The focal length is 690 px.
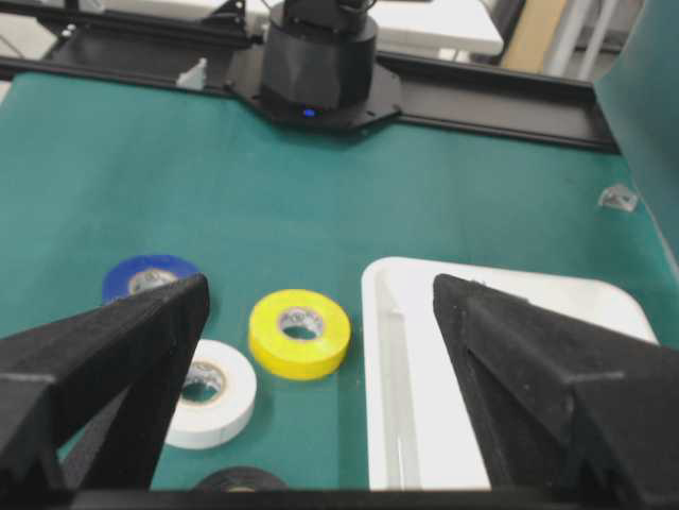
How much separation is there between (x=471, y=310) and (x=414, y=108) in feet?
2.30

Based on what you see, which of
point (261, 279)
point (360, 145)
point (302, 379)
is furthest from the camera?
point (360, 145)

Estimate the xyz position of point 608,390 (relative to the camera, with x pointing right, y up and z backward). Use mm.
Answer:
(33, -15, -84)

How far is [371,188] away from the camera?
673 mm

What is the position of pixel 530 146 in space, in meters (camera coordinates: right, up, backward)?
(0.224, 0.137, -0.796)

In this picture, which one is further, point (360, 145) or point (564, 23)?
point (564, 23)

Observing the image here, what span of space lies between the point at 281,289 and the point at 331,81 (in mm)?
269

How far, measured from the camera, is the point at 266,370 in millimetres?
479

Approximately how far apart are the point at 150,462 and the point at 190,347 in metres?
0.03

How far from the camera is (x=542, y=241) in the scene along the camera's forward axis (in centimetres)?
65.1

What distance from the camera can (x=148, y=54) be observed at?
2.703 ft

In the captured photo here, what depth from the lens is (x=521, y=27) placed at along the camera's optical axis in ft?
7.78

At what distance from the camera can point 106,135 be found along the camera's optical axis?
2.197 feet

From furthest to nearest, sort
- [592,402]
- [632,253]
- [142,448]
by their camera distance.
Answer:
[632,253], [142,448], [592,402]

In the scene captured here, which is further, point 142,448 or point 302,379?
point 302,379

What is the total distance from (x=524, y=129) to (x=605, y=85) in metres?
0.16

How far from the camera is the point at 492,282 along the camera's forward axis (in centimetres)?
53.4

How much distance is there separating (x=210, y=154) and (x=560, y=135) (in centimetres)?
41.2

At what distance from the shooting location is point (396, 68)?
87.7 cm

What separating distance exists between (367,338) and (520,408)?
0.34 meters

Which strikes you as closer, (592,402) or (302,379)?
(592,402)

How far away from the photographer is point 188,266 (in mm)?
524

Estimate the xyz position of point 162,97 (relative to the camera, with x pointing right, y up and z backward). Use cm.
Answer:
(-18.9, 18.1, -74.5)
